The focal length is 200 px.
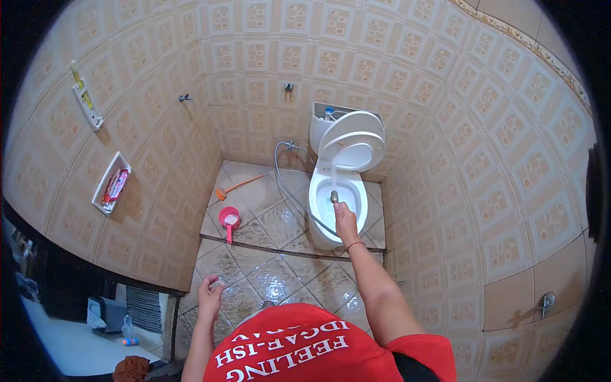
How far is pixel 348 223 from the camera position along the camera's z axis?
1.827ft

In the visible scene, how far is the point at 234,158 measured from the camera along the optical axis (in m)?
1.662

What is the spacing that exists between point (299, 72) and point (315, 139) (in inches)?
15.77

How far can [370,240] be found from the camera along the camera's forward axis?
4.773ft

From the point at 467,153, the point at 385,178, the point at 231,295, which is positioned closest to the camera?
the point at 467,153

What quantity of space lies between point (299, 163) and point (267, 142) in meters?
0.338

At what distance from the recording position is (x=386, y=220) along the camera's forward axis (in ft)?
4.900

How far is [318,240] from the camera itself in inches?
46.11

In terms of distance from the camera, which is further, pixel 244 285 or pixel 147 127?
pixel 244 285

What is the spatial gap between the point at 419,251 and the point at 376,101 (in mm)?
952

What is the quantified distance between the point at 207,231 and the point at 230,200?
0.311 m

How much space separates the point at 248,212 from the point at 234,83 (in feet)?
3.067

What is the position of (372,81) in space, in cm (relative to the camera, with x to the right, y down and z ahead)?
(40.5, -63.1, 93.6)

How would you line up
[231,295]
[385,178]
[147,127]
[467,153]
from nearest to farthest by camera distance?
[147,127] → [467,153] → [231,295] → [385,178]

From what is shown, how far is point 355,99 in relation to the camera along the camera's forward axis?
1.068m

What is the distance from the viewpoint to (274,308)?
1.337 feet

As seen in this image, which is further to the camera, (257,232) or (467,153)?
(257,232)

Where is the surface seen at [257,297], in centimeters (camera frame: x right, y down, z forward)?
(-30.7, 72.0, 117.4)

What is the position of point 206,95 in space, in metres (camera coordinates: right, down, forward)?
(-0.642, -0.652, 1.089)

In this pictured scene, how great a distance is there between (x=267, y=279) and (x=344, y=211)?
37.62 inches

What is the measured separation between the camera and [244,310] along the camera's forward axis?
109.3cm

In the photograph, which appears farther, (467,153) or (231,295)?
(231,295)

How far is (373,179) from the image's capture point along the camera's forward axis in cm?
176.3
